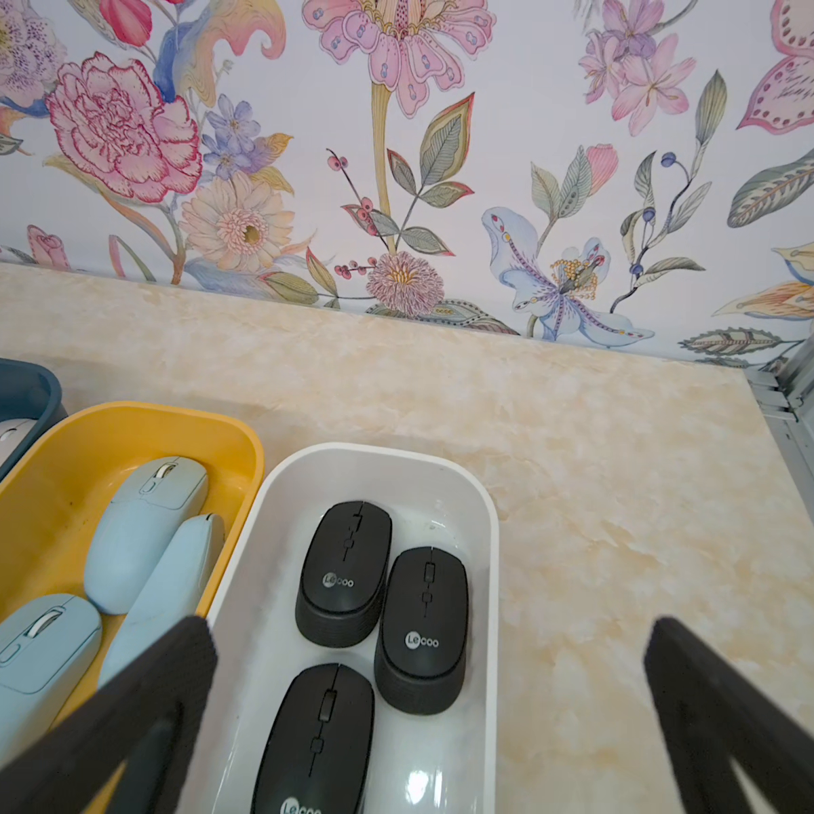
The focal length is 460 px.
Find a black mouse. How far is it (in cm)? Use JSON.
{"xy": [343, 574], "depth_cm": 31.2}
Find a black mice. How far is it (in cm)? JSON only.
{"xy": [320, 736], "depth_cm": 25.6}
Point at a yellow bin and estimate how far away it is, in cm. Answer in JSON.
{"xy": [17, 555], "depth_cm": 30.8}
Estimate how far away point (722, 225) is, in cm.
44.3
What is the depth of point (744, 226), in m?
0.440
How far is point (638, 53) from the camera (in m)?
0.360
